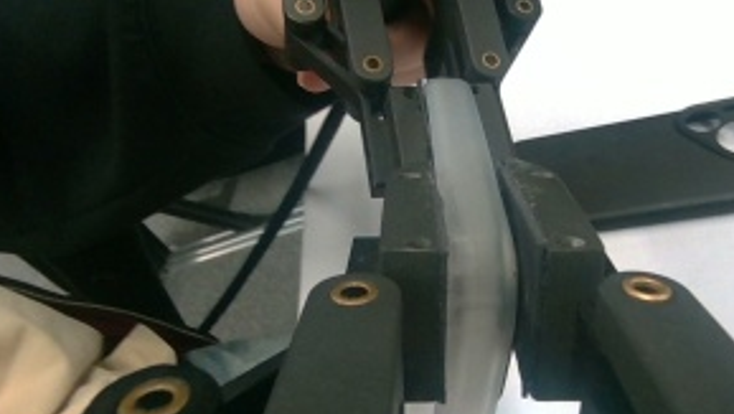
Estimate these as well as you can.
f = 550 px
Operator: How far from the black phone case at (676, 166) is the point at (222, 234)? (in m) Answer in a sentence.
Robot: The distance of the point at (222, 234) from the black phone case at (676, 166) is about 1.434 meters.
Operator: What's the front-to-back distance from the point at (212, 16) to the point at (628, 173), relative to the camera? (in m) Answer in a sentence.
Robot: Along the optical axis, the point at (628, 173) is offset behind the point at (212, 16) by 0.042 meters.
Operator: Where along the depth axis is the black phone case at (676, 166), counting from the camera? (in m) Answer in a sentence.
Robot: In camera coordinates, the black phone case at (676, 166) has a depth of 0.275 meters.
